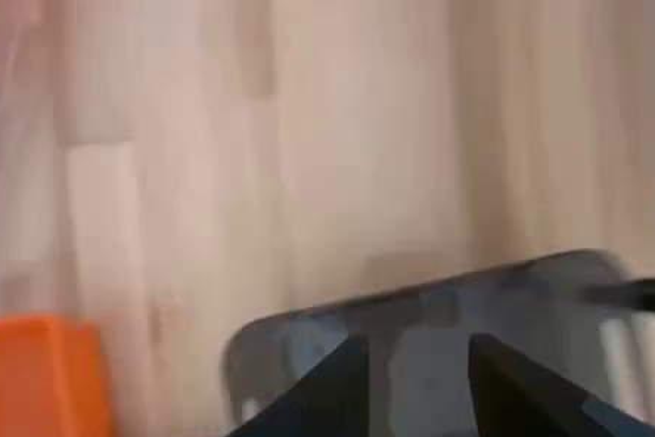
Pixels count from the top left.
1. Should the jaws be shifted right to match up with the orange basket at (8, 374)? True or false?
false
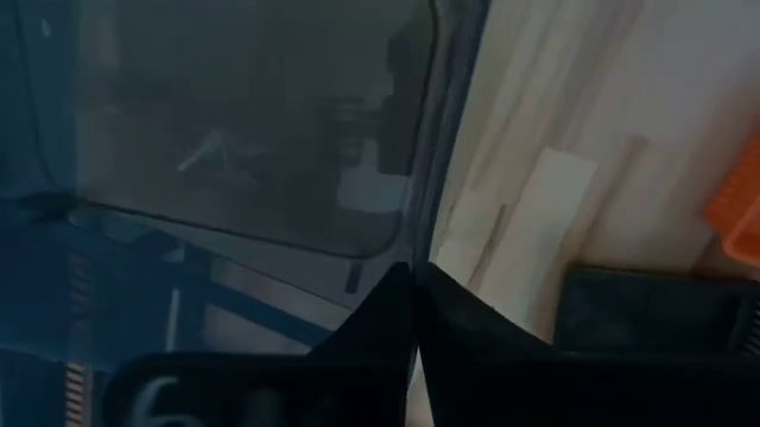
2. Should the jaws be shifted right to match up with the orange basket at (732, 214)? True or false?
true
